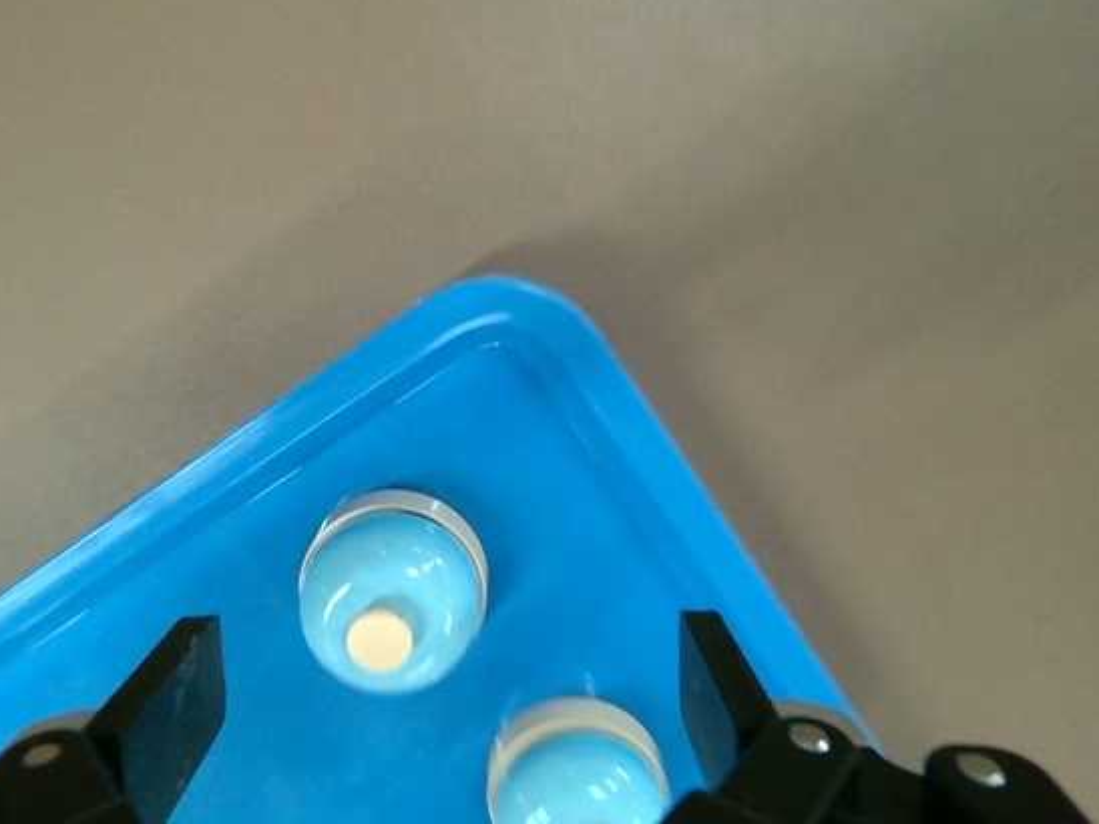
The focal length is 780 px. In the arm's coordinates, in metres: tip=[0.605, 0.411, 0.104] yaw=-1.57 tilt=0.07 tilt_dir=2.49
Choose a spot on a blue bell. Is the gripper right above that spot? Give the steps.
Blue bell: at (392, 587)
Spot straight below the gripper: (481, 466)
Gap right in the image ~ -0.025 m
Gap up in the image ~ -0.025 m
Image right, in the arm's axes = (cos(yaw), sin(yaw)) = (cos(-1.57), sin(-1.57)) = (0.001, -1.000)
Image up, in the arm's axes = (-sin(yaw), cos(yaw)) = (1.000, 0.001)
Move = gap right * image right + gap up * image up = -0.025 * (0.001, -1.000) + (-0.025) * (1.000, 0.001) = (-0.025, 0.025) m
Goal = tip + move = (0.605, 0.411) + (-0.025, 0.025) = (0.580, 0.436) m
Length of the move = sqrt((-0.025)**2 + 0.025**2) = 0.035 m
Lined up (within 0.02 m)? 0.035 >= 0.02, so no
